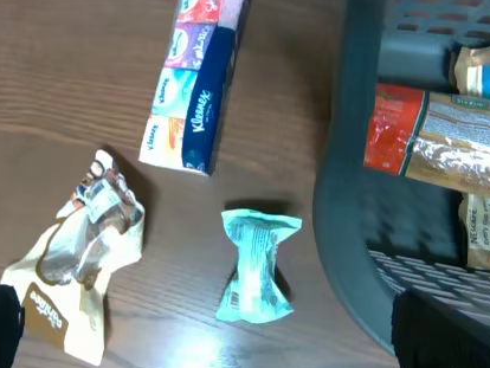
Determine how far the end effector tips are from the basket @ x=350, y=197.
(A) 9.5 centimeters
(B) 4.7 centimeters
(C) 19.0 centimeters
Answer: (A) 9.5 centimeters
